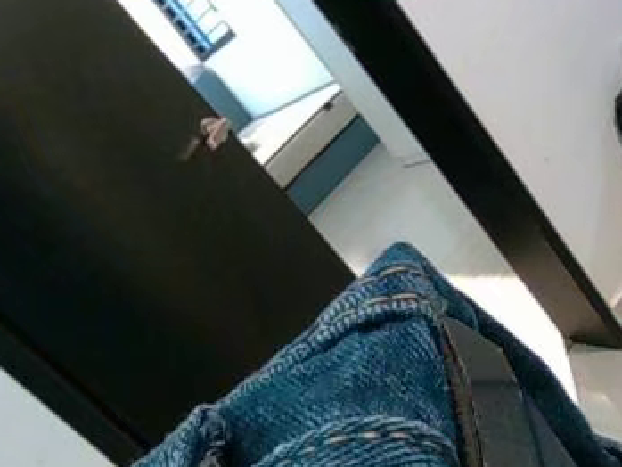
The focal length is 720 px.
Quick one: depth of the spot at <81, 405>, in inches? 40.0 inches
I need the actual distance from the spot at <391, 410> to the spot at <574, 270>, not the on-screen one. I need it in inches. 53.6 inches
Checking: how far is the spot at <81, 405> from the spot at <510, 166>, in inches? 31.8 inches
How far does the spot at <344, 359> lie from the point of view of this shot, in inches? 3.5 inches
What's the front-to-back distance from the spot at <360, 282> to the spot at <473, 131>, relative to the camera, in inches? 44.9 inches
